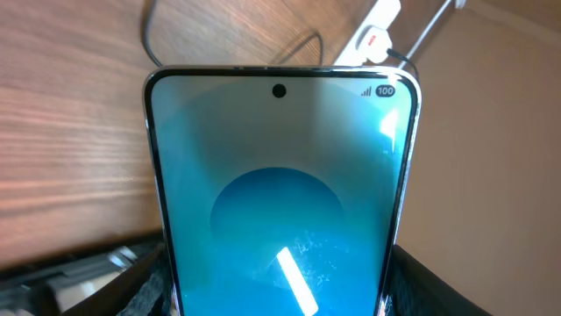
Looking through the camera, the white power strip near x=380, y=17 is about 48.0 cm away.
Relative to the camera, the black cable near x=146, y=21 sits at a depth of 25.1 cm.
